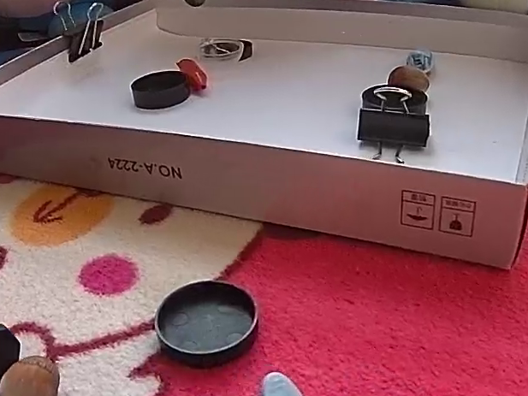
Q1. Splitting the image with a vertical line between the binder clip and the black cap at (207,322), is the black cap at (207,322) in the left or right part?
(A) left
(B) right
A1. A

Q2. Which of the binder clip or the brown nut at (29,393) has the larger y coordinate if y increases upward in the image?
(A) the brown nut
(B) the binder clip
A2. B

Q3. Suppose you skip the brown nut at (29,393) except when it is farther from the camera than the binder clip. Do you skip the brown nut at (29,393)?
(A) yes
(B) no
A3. A

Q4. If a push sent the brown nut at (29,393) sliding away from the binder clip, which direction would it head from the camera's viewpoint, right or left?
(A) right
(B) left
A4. B

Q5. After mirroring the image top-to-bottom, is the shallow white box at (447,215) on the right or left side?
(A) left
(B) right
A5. B

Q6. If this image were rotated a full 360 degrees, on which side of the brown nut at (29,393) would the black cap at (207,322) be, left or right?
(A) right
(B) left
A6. A

